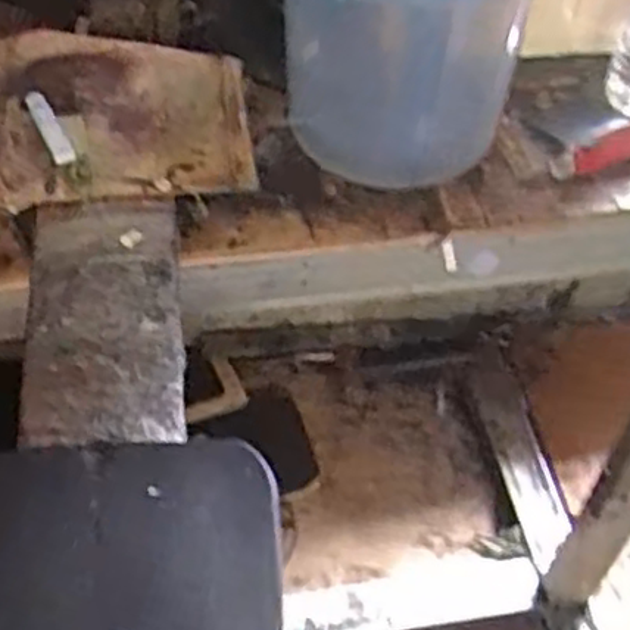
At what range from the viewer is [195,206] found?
0.713 metres

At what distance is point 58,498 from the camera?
1.682ft

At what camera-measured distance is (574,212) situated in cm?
74.4

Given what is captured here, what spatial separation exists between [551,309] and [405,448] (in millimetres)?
441

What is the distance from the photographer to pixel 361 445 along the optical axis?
1568mm

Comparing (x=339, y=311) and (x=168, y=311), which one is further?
(x=339, y=311)

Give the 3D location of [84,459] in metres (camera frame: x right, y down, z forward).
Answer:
(-0.129, 0.081, 0.530)

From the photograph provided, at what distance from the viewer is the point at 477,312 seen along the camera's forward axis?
5.381ft

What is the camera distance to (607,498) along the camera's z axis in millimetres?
1111

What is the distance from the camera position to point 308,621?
133.4 centimetres

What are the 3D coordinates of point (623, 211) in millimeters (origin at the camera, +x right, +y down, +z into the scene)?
(241, -81, 760)

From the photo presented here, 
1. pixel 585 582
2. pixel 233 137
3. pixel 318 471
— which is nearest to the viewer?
pixel 233 137

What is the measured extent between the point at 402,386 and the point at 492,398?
5.85 inches

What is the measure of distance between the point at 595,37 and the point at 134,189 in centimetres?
45.4

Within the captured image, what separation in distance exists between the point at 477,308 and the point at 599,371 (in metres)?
0.219

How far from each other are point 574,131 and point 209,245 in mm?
317

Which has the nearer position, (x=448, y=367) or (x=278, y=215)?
(x=278, y=215)

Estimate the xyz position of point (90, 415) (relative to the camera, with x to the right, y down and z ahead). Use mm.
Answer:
(-131, 59, 552)

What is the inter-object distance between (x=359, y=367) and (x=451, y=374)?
0.506ft

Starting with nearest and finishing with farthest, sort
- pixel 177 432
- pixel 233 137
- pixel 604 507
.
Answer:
pixel 177 432 < pixel 233 137 < pixel 604 507

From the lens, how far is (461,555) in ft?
4.701

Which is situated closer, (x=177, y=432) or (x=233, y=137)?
(x=177, y=432)

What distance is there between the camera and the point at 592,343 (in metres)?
1.611
